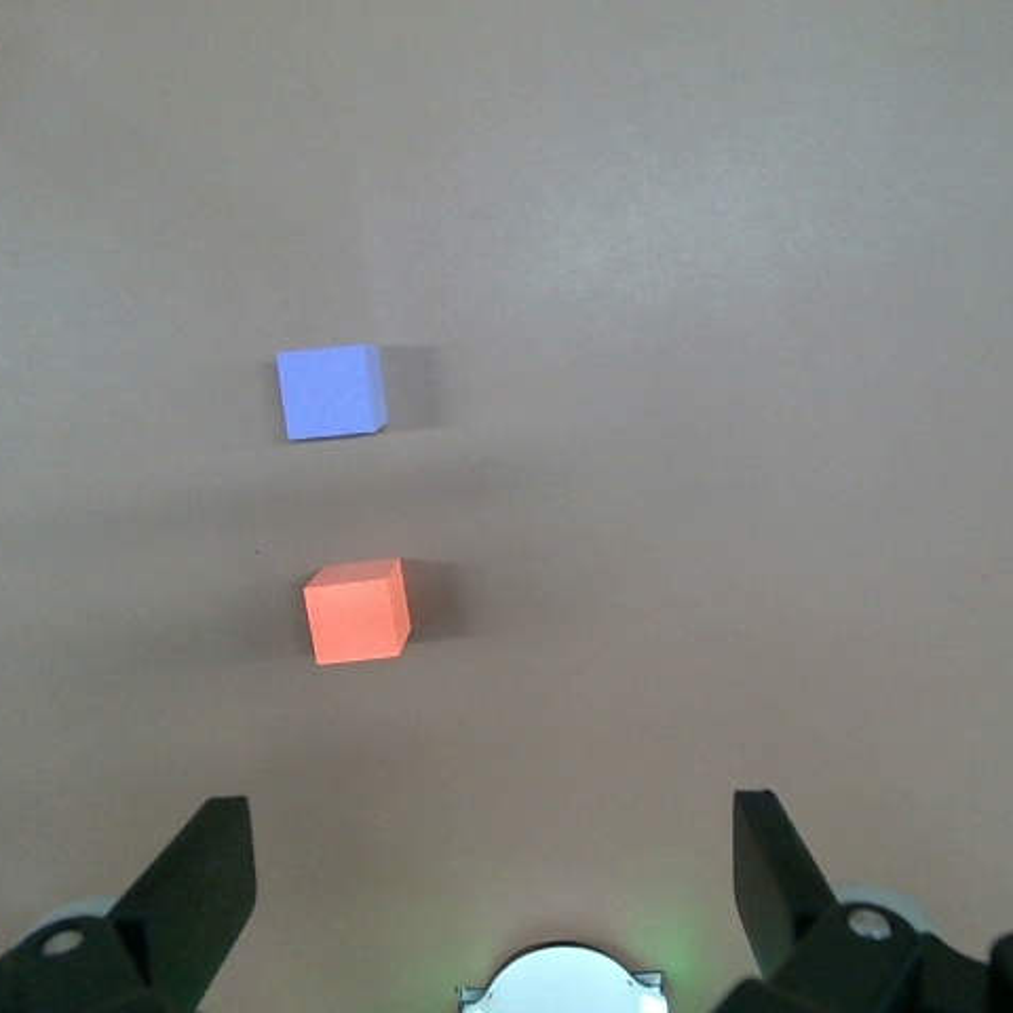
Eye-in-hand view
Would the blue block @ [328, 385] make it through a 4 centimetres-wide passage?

Nope.

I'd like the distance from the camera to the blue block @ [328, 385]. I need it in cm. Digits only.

55.5

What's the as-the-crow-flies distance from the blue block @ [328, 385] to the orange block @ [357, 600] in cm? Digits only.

15.4

